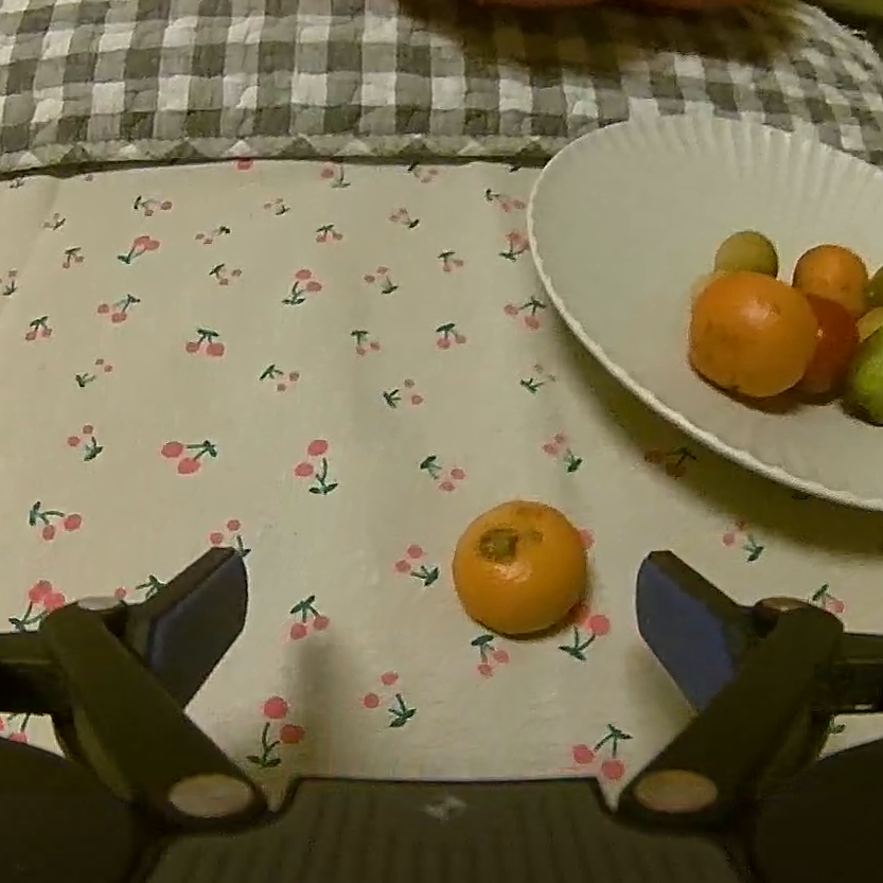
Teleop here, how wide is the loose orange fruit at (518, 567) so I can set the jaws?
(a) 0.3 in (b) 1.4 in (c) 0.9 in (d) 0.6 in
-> (b)
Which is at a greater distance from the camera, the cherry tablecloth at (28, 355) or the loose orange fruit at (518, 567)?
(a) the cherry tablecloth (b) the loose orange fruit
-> (a)
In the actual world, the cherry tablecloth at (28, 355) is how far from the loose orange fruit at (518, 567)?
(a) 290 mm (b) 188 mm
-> (b)
